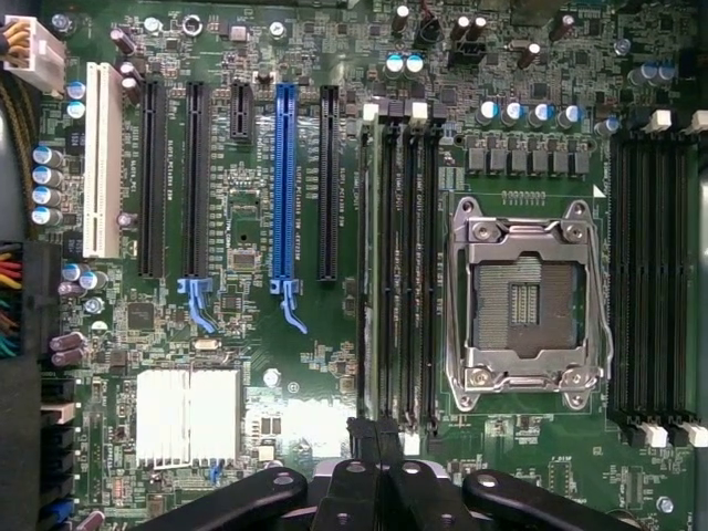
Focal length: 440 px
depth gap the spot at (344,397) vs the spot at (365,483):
0.116 m.
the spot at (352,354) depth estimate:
0.208 m.
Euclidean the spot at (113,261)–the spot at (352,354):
0.121 m.
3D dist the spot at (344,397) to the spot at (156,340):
0.093 m.
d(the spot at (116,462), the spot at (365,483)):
0.164 m.
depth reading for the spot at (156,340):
0.204 m.
